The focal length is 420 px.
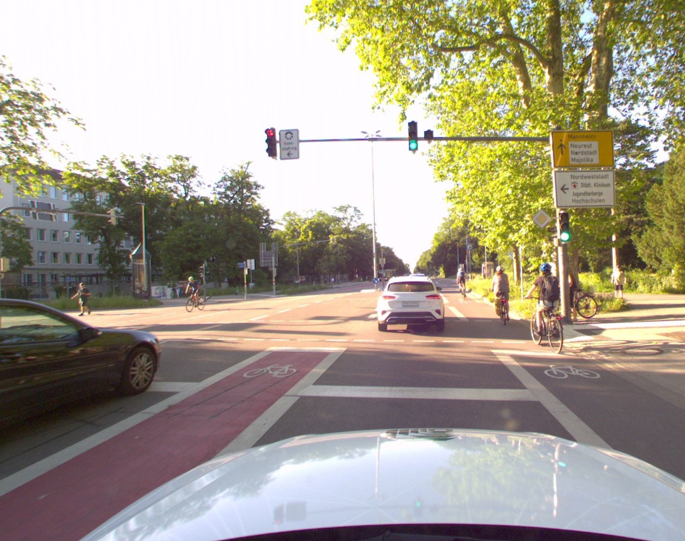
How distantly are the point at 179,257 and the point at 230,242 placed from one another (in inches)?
237

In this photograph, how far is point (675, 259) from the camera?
1950 centimetres

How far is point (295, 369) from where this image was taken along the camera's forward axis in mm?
7090

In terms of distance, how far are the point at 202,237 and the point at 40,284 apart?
90.5ft

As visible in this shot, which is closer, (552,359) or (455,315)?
(552,359)

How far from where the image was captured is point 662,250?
117 feet

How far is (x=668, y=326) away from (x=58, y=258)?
256 ft

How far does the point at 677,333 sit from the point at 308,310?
46.6ft

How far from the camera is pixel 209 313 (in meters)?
21.5

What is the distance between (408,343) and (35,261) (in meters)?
72.1

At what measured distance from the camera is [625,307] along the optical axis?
504 inches

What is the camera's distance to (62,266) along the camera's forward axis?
230 feet

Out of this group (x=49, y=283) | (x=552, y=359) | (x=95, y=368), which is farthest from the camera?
(x=49, y=283)

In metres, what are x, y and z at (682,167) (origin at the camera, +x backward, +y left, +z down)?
(-35.89, -33.40, -10.01)

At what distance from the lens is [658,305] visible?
516 inches

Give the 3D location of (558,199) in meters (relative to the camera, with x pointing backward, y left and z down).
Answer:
(-10.72, -6.02, -1.95)

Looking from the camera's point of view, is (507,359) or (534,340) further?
(534,340)

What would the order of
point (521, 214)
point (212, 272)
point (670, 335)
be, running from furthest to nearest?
1. point (212, 272)
2. point (521, 214)
3. point (670, 335)

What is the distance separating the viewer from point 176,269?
52646 mm

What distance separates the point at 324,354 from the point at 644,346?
6.17 meters

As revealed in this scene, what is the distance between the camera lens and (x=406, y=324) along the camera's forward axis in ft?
34.2

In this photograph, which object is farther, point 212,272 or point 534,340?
point 212,272

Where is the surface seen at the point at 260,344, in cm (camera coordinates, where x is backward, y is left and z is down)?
(-1004, 180, 167)
